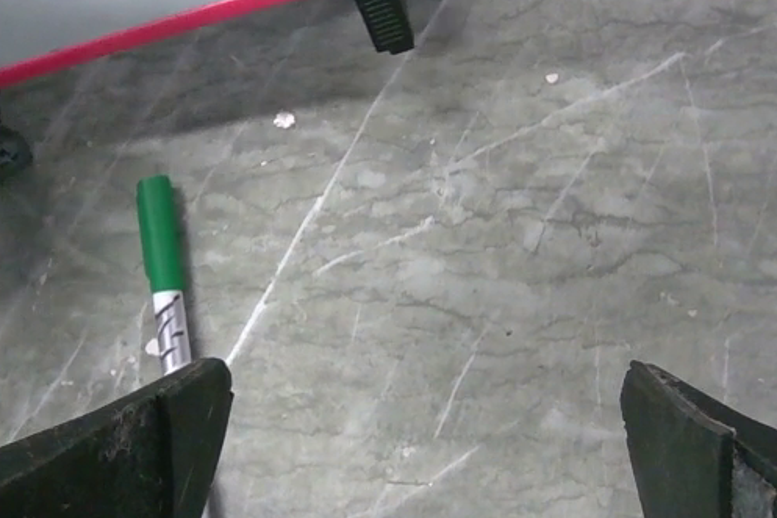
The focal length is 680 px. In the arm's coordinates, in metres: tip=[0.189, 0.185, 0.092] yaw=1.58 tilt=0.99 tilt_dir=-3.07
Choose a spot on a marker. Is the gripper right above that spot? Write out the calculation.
Marker: at (155, 208)
Where the gripper would land: (460, 381)
Gap right in the image: about -0.107 m
Gap up in the image: about 0.060 m
Image right, in the arm's axes = (cos(yaw), sin(yaw)) = (cos(1.58), sin(1.58)) = (-0.009, 1.000)
Image up, in the arm's axes = (-sin(yaw), cos(yaw)) = (-1.000, -0.009)
Move = gap right * image right + gap up * image up = -0.107 * (-0.009, 1.000) + 0.060 * (-1.000, -0.009) = (-0.059, -0.108) m
New position = tip + move = (0.189, 0.185) + (-0.059, -0.108) = (0.130, 0.077) m
Length of the move = sqrt((-0.059)^2 + (-0.108)^2) = 0.123 m
Lined up (within 0.02 m)? 0.123 >= 0.02, so no
